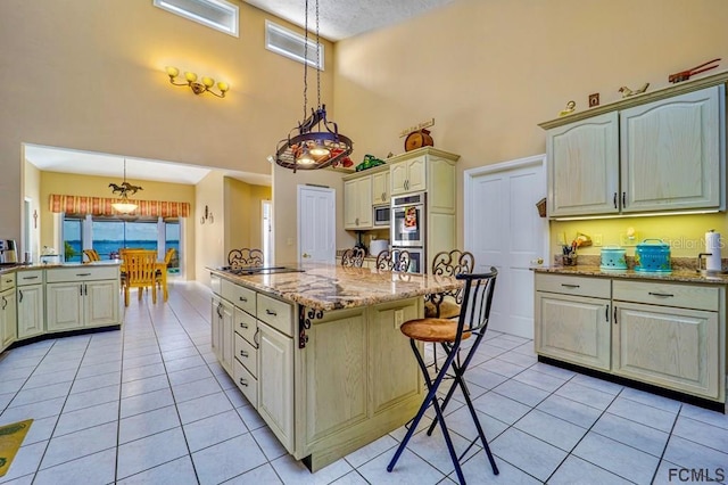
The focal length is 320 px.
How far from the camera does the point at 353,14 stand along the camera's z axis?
17.2 ft

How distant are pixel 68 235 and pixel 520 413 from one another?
9.73m

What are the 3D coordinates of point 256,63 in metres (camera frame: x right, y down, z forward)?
(-1.90, -3.17, 5.62)

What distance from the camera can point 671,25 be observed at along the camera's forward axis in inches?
105

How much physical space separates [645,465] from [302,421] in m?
1.75

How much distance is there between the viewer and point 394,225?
455cm

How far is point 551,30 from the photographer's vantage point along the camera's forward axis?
3.42 m

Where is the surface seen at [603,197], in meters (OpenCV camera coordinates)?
(2.07, -0.39, 2.75)

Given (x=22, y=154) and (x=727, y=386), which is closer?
(x=727, y=386)

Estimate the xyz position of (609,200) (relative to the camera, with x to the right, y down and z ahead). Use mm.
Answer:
(2097, -355, 2721)

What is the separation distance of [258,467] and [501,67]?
451cm

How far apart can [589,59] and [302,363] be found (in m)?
3.84

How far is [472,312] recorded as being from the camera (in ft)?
4.33

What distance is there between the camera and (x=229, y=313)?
2.48 m

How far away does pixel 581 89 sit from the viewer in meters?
3.20

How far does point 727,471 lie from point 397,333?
5.63 ft

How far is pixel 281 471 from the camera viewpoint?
1.58 meters

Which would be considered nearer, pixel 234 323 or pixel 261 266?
pixel 234 323

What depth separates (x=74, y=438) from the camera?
6.03 feet

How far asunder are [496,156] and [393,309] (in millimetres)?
2822

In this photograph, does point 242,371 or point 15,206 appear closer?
point 242,371

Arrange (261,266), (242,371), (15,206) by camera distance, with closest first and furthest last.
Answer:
(242,371) < (261,266) < (15,206)

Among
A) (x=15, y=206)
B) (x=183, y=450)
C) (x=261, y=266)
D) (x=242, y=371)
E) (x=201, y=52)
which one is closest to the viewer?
(x=183, y=450)
